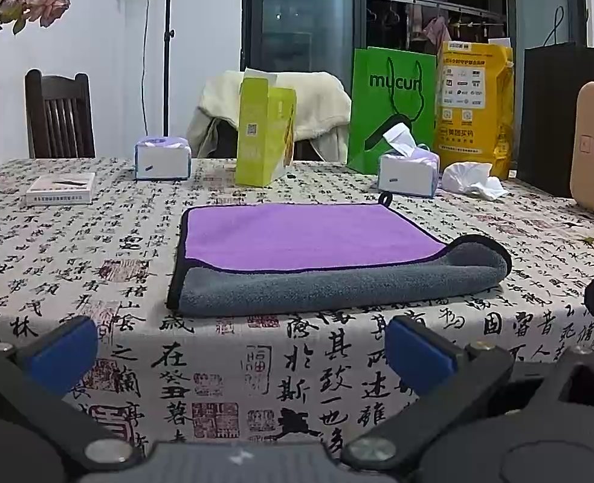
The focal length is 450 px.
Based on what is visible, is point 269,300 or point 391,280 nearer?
point 269,300

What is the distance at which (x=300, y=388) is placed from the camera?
0.321 m

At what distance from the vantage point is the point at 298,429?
330 mm

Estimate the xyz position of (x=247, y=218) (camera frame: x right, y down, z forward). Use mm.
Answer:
(-60, -28, 547)

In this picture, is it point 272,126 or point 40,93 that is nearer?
point 272,126

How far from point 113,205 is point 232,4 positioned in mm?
1882

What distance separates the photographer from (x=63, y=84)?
119.5cm

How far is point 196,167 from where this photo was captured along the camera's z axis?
2.988 ft

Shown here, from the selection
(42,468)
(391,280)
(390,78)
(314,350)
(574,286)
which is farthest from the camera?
(390,78)

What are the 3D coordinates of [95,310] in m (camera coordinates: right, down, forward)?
(-0.147, 0.053, 0.307)

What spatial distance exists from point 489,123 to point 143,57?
64.64 inches

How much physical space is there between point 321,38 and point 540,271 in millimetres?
2216

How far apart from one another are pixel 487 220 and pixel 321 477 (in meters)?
0.632

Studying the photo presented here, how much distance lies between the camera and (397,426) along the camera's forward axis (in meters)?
0.070

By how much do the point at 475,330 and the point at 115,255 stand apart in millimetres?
332

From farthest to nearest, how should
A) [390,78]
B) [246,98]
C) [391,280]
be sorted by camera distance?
[390,78], [246,98], [391,280]

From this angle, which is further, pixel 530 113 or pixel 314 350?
pixel 530 113

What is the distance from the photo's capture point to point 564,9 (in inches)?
94.42

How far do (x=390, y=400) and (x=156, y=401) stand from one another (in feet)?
0.583

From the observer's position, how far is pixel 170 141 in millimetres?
776

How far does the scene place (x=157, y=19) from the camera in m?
1.856

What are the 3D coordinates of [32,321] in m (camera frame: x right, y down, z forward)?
(-0.187, 0.061, 0.281)

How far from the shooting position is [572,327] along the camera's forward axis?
13.78 inches
